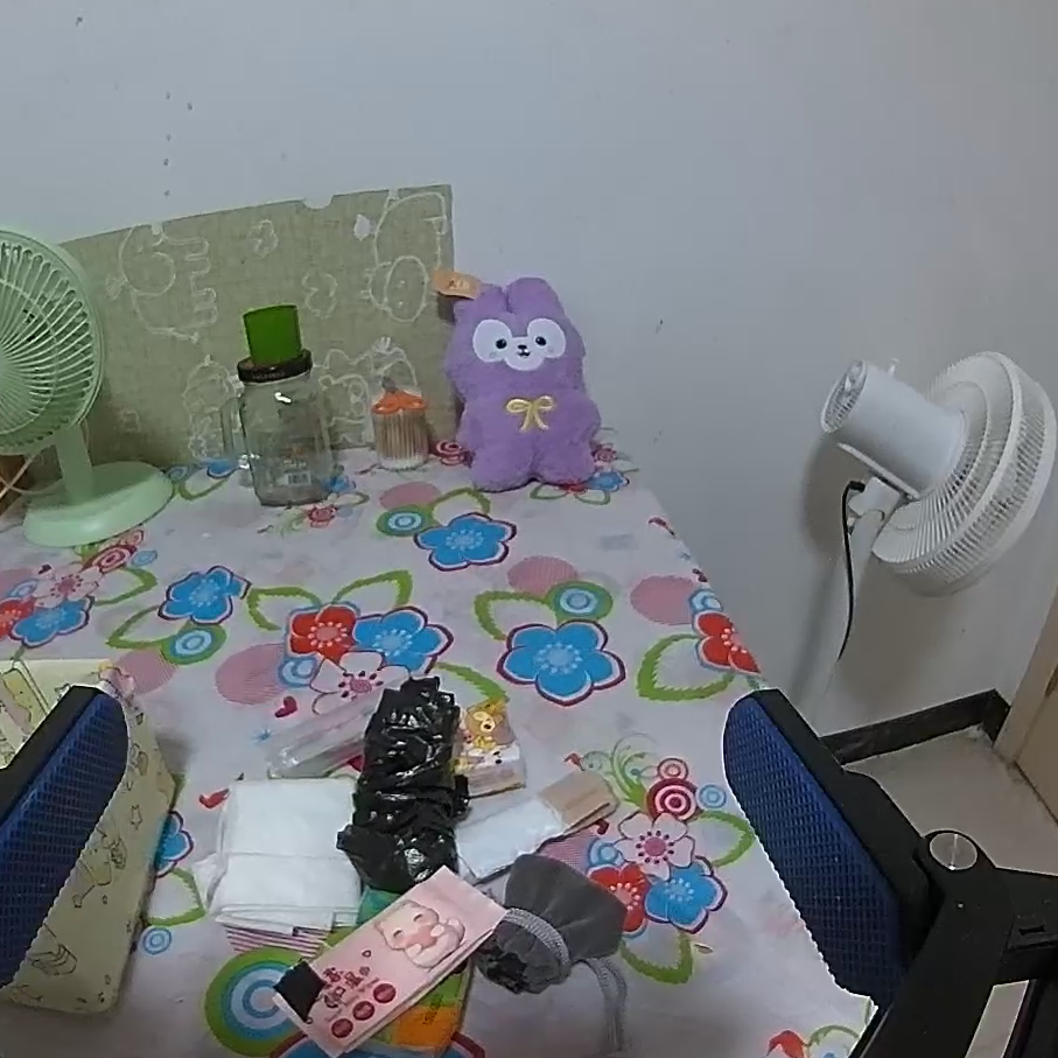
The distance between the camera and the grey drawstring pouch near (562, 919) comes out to 25 centimeters.
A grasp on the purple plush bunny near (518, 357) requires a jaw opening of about 12 centimeters.
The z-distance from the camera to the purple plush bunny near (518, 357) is 68 centimeters.
